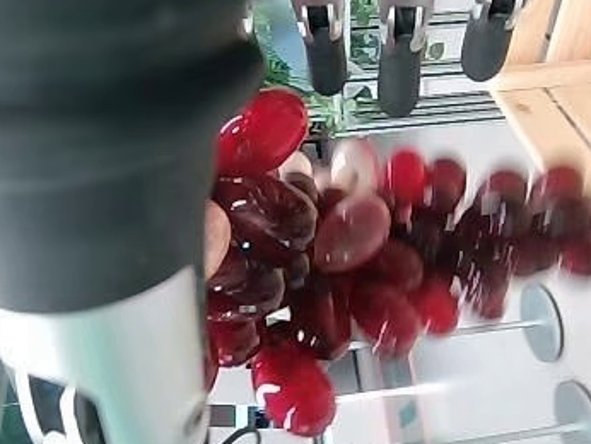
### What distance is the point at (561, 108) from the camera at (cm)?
50 centimeters.

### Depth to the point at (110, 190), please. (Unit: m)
Roughly 0.07 meters from the viewpoint.

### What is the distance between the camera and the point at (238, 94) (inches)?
Somewhere near 3 inches.

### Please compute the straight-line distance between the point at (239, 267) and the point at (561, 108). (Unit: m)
Somewhere around 0.46 meters.

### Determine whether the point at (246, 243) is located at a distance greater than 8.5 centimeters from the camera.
Yes

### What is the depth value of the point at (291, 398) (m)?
Close to 0.15 meters.

